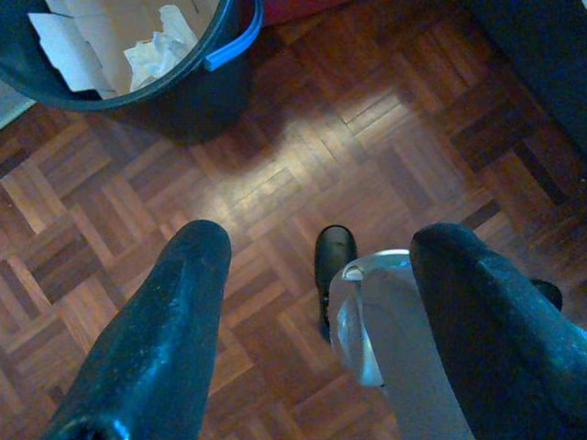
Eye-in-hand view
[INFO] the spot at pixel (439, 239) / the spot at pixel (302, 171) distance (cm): 56.2
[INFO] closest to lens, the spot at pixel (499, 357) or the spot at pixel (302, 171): spot at pixel (499, 357)
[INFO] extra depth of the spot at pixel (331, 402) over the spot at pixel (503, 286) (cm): 56.7
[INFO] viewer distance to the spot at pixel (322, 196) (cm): 64.0
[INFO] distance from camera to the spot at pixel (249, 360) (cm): 64.5
